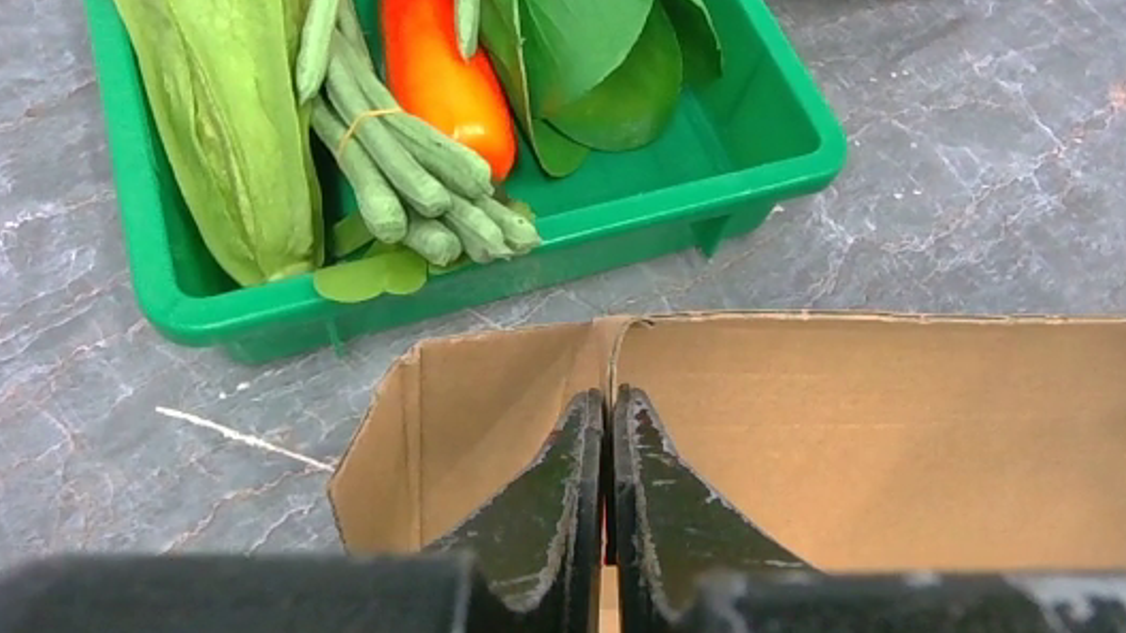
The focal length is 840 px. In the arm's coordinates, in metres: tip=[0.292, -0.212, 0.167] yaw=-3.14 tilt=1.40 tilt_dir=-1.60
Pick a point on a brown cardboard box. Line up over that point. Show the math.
Brown cardboard box: at (886, 442)
Going straight down, the gripper lands at: (534, 594)
Error right in the image: about 0.073 m
Error up in the image: about 0.013 m
Image right, in the arm's axes = (cos(yaw), sin(yaw)) = (cos(-3.14), sin(-3.14)) = (-1.000, -0.002)
Image up, in the arm's axes = (-sin(yaw), cos(yaw)) = (0.002, -1.000)
Move = error right * image right + error up * image up = 0.073 * (-1.000, -0.002) + 0.013 * (0.002, -1.000) = (-0.073, -0.013) m
New position = tip + move = (0.292, -0.212) + (-0.073, -0.013) = (0.219, -0.225) m
Length of the move = sqrt((-0.073)^2 + (-0.013)^2) = 0.074 m
Lined up to begin with (within 0.02 m)? 0.074 >= 0.02, so no
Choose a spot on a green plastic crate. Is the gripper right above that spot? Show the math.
Green plastic crate: at (751, 139)
Going straight down, the gripper lands at: (534, 594)
Error right in the image: about 0.081 m
Error up in the image: about 0.181 m
Image right, in the arm's axes = (cos(yaw), sin(yaw)) = (cos(-3.14), sin(-3.14)) = (-1.000, -0.002)
Image up, in the arm's axes = (-sin(yaw), cos(yaw)) = (0.002, -1.000)
Move = error right * image right + error up * image up = 0.081 * (-1.000, -0.002) + 0.181 * (0.002, -1.000) = (-0.081, -0.181) m
New position = tip + move = (0.292, -0.212) + (-0.081, -0.181) = (0.211, -0.393) m
Length of the move = sqrt((-0.081)^2 + (-0.181)^2) = 0.198 m
Lined up (within 0.02 m)? 0.198 >= 0.02, so no
